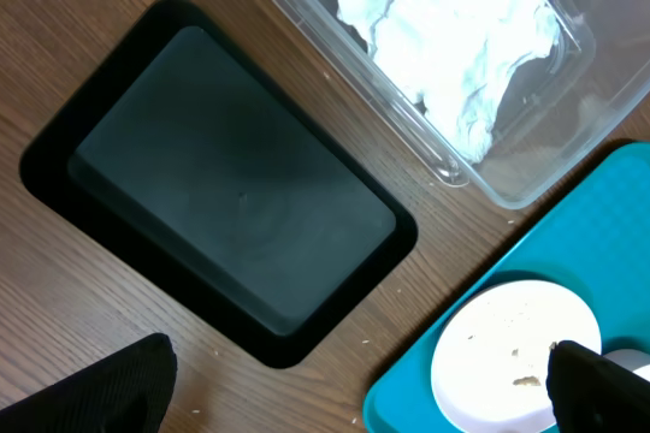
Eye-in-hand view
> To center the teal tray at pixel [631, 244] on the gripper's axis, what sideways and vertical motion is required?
28.5 cm right / 13.6 cm down
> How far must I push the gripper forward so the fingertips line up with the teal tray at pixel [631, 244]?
Roughly 29.0 cm
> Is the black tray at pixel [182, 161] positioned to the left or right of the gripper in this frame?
Left
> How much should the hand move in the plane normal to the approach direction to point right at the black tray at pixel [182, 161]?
15.6 cm left / 3.1 cm down
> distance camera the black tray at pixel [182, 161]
Roughly 33.3 cm
